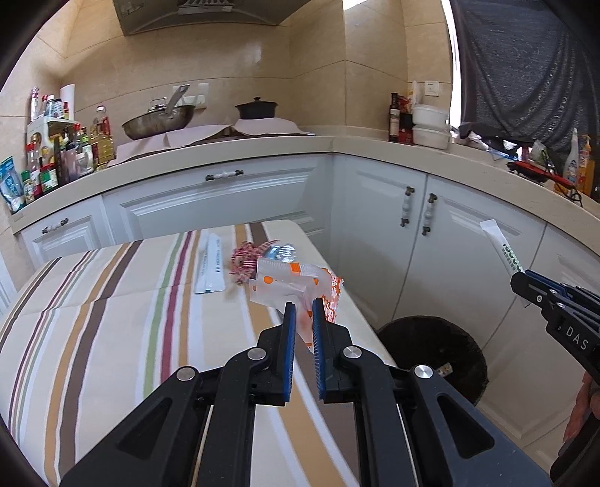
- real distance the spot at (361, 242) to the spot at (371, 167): 28.1 cm.
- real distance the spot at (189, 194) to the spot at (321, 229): 53.9 cm.
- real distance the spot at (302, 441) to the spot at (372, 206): 70.5 cm.
